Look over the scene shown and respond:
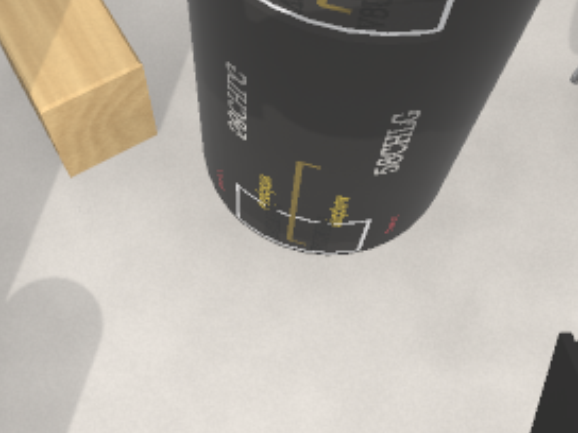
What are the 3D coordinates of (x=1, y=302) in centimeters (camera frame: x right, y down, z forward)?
(-7.2, 2.2, 20.5)

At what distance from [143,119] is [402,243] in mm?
75

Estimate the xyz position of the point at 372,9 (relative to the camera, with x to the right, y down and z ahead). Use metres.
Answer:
(0.012, -0.029, 0.113)

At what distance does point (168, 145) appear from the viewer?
0.224 m

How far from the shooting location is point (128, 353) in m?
0.202

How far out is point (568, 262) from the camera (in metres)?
0.217

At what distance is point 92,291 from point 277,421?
56 millimetres

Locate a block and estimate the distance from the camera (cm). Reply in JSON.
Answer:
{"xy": [69, 58], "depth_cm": 19.0}

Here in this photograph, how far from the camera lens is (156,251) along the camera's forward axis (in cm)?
21.2

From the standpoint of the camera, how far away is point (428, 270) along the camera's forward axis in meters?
0.214

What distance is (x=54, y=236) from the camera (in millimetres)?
212

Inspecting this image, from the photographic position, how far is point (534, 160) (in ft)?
0.745

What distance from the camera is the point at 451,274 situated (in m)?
0.214
